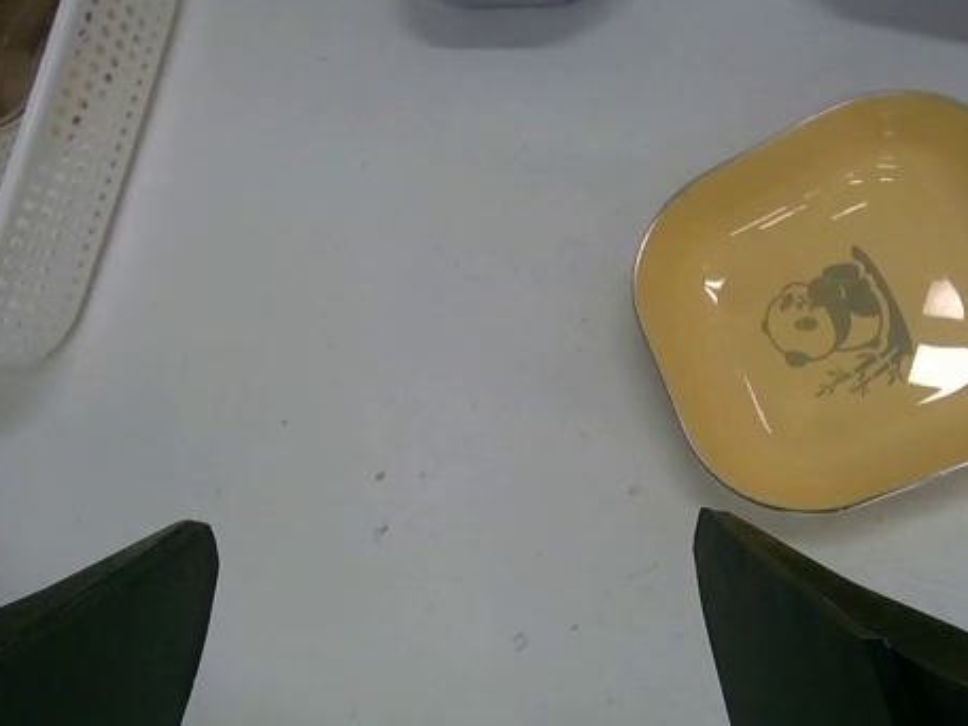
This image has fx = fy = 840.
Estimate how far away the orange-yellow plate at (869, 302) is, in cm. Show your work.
True size ≈ 14.0 cm
Opposite edges: (797, 127), (938, 474)
Size in pixels = √((938 - 797)² + (474 - 127)²) = 375 px
Depth = focal length × true size / size in pixels = 840 × 14.0 / 375 = 31.4 cm
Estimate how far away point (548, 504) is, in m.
0.374
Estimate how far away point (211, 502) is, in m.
0.462
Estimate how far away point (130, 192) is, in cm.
54.1
